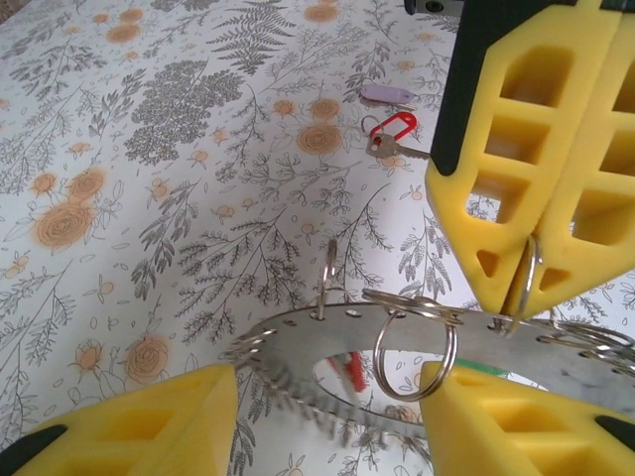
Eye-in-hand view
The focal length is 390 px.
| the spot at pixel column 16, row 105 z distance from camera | 393 millimeters |
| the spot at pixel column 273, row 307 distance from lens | 257 millimeters |
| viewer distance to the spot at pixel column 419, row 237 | 281 millimeters |
